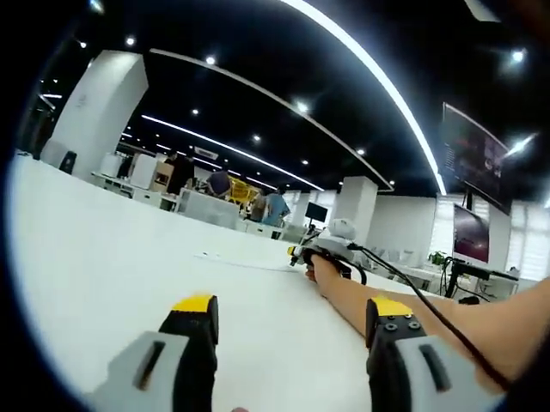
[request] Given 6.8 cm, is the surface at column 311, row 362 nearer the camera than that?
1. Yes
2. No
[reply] 2
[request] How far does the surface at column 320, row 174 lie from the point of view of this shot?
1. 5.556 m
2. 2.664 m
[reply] 1
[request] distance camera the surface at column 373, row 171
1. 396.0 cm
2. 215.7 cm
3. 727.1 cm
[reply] 1
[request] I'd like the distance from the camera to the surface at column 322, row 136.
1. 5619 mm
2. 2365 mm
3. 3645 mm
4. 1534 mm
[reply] 3
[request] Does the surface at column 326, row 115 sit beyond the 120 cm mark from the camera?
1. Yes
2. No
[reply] 1
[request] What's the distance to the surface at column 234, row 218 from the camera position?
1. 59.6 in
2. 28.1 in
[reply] 1
